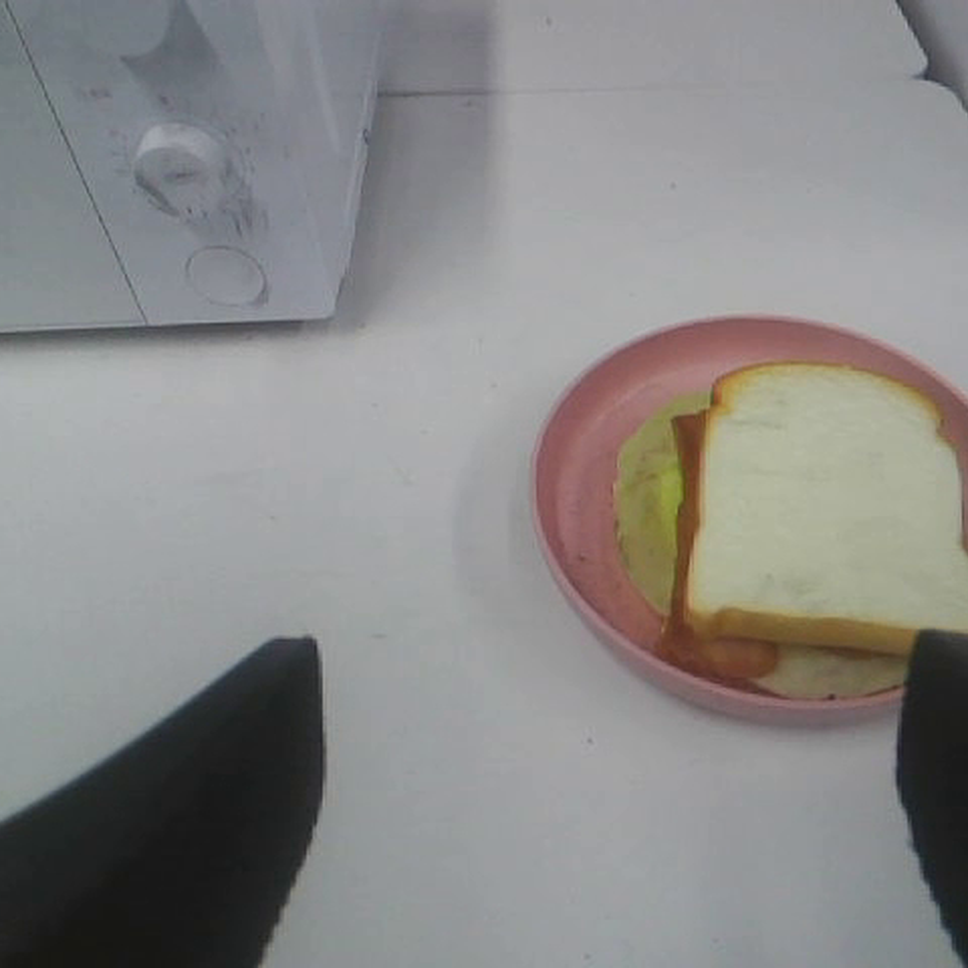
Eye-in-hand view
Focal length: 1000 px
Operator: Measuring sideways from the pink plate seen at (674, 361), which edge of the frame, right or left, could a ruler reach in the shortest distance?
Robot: Right.
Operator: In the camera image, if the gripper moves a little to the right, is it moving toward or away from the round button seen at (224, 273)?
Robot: Away from.
